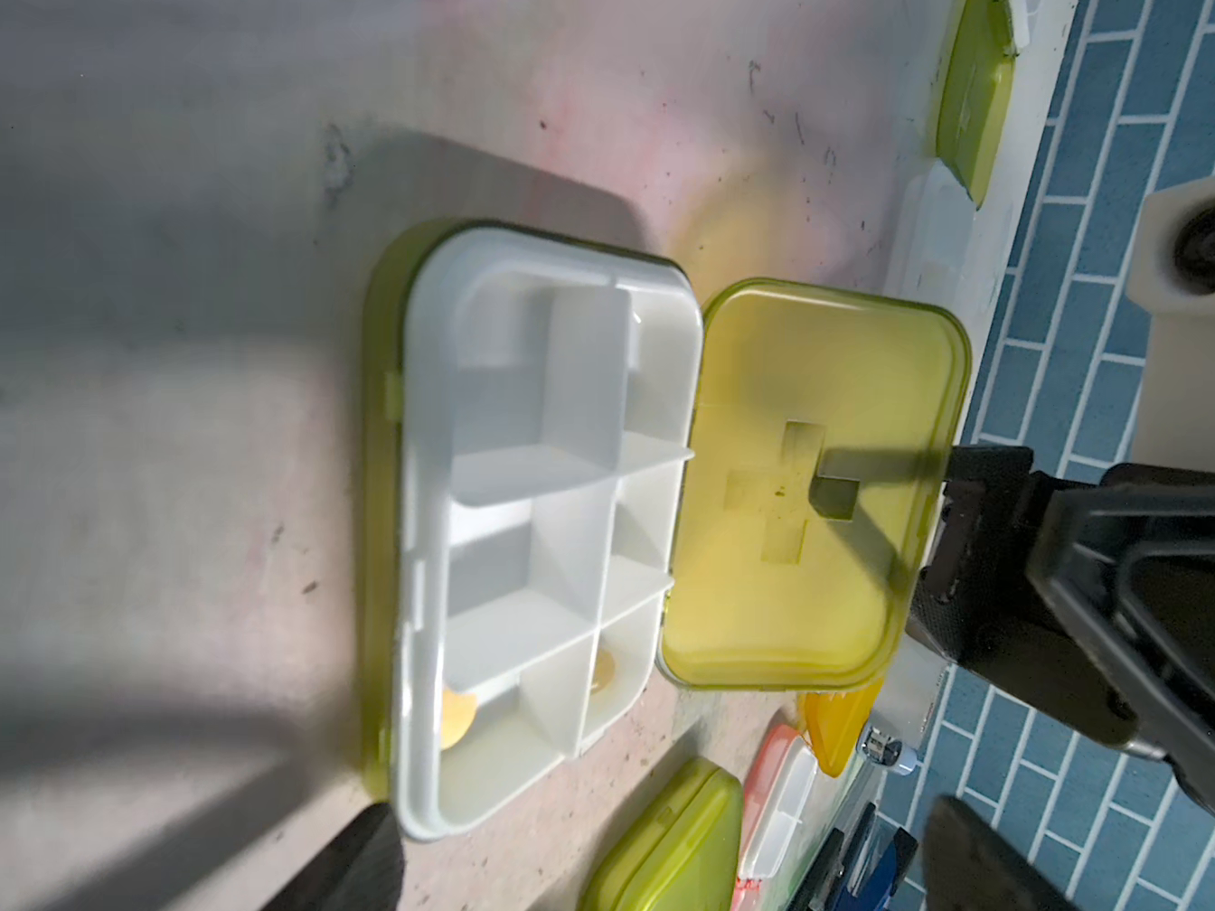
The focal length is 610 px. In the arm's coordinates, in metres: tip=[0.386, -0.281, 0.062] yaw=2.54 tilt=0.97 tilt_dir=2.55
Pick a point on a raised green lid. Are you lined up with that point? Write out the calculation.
Raised green lid: pixel (802, 491)
Spot straight below the gripper: (494, 695)
Gap right in the picture ≈ 0.074 m
Gap up in the picture ≈ 0.017 m
Picture right, in the arm's axes = (cos(yaw), sin(yaw)) = (cos(2.54), sin(2.54)) = (-0.824, 0.566)
Picture up, in the arm's axes = (-sin(yaw), cos(yaw)) = (-0.566, -0.824)
Move = gap right × picture right + gap up × picture up = 0.074 × (-0.824, 0.566) + 0.017 × (-0.566, -0.824) = (-0.071, 0.028) m
Goal = tip + move = (0.386, -0.281) + (-0.071, 0.028) = (0.315, -0.253) m
Length of the move = √((-0.071)² + 0.028²) = 0.076 m
Lined up (within 0.02 m)? 0.076 ≥ 0.02, so no
